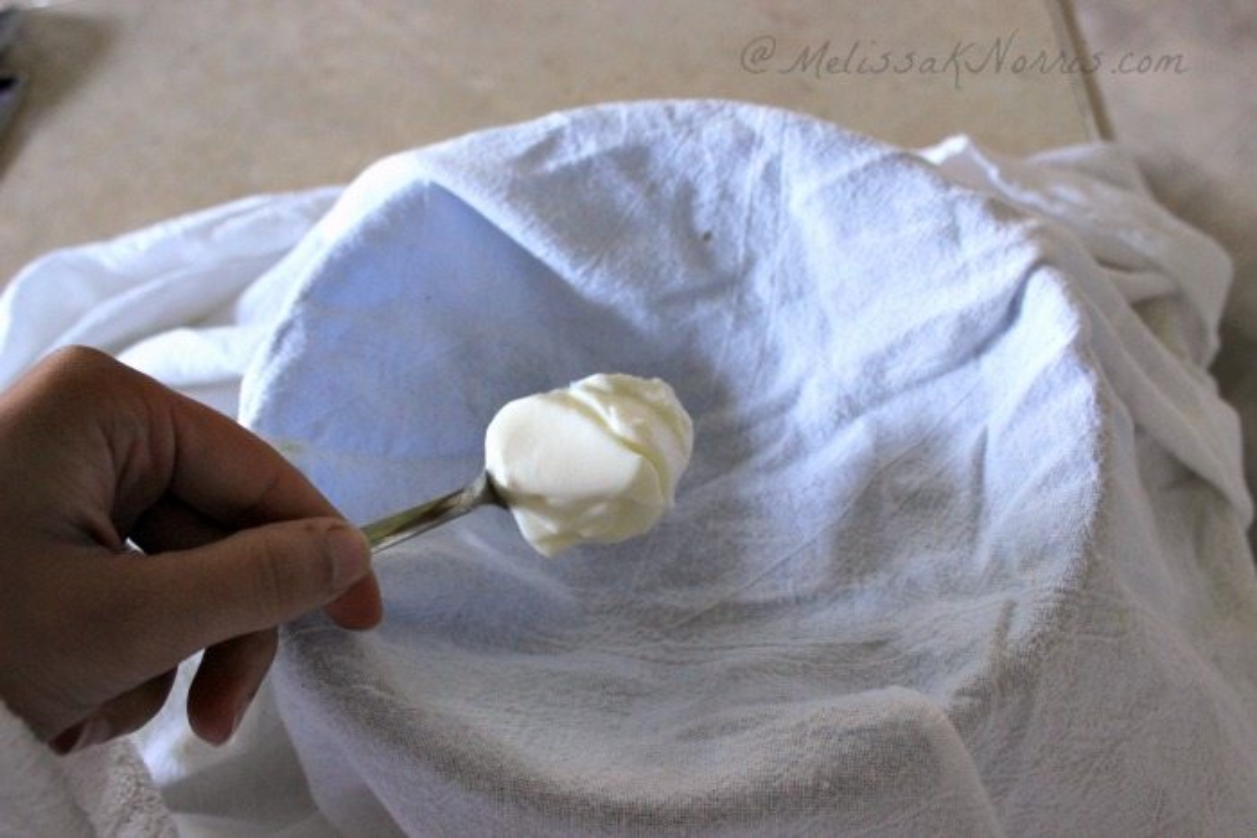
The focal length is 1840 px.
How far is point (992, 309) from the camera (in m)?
0.478
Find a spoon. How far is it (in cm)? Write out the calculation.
Pixel: (431, 514)
Endpoints: (367, 539), (496, 487)
Size in pixels = sqrt((496 - 367)**2 + (539 - 487)**2) = 139 px
Real size ~ 3.3 cm
Depth = focal length * real size / size in pixels = 1840 * 3.3 / 139 = 43.7 cm
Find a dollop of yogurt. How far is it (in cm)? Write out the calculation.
Pixel: (589, 460)
Endpoints: (498, 490), (692, 426)
Size in pixels = sqrt((692 - 498)**2 + (490 - 426)**2) = 204 px
Real size ~ 5.0 cm
Depth = focal length * real size / size in pixels = 1840 * 5.0 / 204 = 45.1 cm
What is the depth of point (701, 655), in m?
0.467
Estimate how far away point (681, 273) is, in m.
0.516
